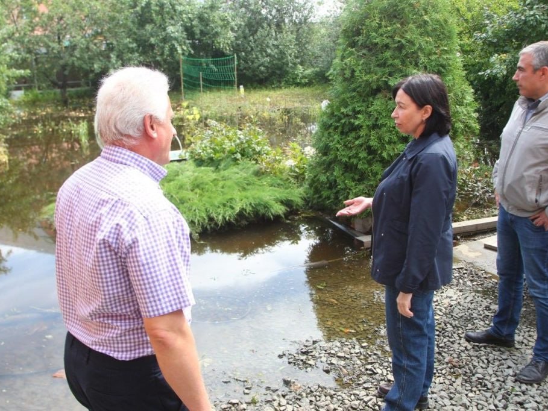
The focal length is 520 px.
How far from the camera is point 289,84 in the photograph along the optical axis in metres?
24.1

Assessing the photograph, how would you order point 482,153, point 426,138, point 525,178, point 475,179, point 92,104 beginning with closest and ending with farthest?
point 426,138, point 525,178, point 475,179, point 482,153, point 92,104

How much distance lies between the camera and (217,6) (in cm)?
2184

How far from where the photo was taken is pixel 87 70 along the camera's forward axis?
20.6m

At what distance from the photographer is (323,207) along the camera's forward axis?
22.1ft

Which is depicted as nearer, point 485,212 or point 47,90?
point 485,212

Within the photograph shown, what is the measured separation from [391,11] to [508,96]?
4304mm

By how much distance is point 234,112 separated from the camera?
1495 cm

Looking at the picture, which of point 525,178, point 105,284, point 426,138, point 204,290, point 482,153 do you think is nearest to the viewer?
point 105,284

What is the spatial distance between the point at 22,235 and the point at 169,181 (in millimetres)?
1962

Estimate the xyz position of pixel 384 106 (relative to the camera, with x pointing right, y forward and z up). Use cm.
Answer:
(117, 559, 106)

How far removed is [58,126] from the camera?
14363 mm

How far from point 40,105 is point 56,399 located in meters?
18.4

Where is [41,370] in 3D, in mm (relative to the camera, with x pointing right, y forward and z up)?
(-1606, 3593, -1145)

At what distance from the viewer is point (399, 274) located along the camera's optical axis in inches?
99.8

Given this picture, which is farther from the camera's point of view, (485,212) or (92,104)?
(92,104)

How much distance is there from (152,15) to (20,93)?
20.2 feet

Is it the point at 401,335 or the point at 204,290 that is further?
the point at 204,290

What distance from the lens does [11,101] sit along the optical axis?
18.1 m

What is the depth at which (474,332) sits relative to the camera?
3.78 metres

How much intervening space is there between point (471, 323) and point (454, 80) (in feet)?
9.50

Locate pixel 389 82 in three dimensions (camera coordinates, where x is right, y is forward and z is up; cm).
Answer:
(121, 549, 129)

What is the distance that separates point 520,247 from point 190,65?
66.6ft
